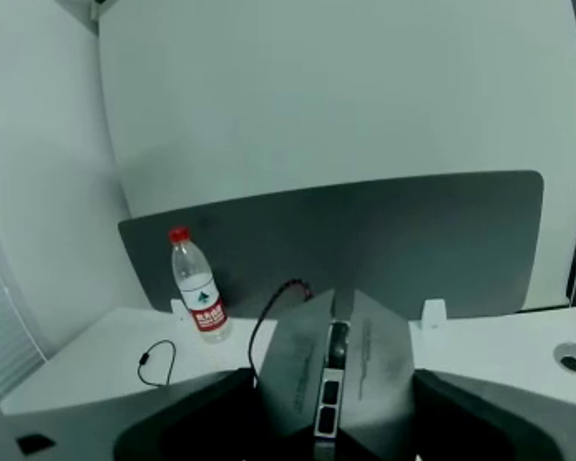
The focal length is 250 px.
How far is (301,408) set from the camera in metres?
0.080

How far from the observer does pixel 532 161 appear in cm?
36.0

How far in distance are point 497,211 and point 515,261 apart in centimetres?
8.8

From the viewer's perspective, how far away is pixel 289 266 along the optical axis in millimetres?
413

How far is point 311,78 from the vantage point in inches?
18.73

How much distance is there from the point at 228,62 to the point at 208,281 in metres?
0.478

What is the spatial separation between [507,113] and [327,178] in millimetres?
396

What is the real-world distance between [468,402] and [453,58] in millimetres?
562

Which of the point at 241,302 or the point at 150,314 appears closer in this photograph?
the point at 241,302

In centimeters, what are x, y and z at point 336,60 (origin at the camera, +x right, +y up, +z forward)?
(8.6, 34.4, 44.8)

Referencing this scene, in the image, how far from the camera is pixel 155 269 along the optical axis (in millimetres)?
540

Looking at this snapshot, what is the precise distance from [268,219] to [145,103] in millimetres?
550

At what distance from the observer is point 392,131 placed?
0.452 m

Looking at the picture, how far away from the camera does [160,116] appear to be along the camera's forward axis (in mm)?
625

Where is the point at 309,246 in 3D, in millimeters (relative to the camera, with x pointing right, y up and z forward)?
(33, -24, 386)

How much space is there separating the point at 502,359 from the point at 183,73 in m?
0.866

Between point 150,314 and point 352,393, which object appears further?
point 150,314

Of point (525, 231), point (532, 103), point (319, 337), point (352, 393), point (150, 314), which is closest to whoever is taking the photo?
point (352, 393)

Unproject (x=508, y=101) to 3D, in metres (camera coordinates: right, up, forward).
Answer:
(0.417, 0.266, 0.349)

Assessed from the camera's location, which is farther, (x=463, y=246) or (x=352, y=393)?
(x=463, y=246)

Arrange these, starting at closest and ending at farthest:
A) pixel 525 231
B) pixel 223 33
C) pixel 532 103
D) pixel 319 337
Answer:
pixel 319 337 < pixel 525 231 < pixel 532 103 < pixel 223 33

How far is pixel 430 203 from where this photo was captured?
0.974 feet

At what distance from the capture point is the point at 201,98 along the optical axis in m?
0.570
